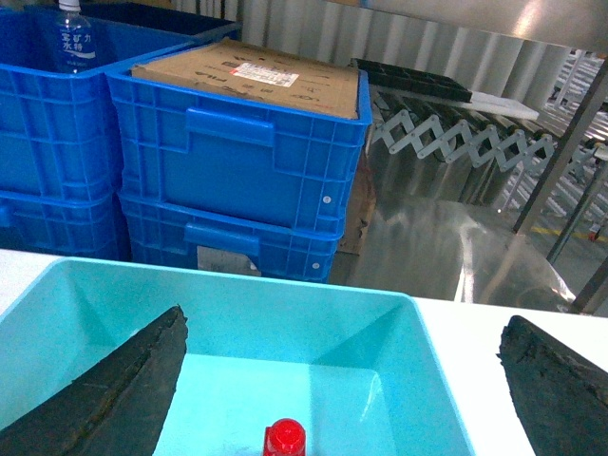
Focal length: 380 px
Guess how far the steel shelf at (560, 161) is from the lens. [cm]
Around 117.1 cm
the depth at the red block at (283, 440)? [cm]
Around 26.8 cm
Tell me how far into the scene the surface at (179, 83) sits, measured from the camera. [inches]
Around 18.6 in
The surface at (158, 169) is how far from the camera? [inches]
Around 19.1 in
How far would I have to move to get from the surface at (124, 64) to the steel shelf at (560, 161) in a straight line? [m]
Around 1.222 m
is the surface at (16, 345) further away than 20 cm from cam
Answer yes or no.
Yes
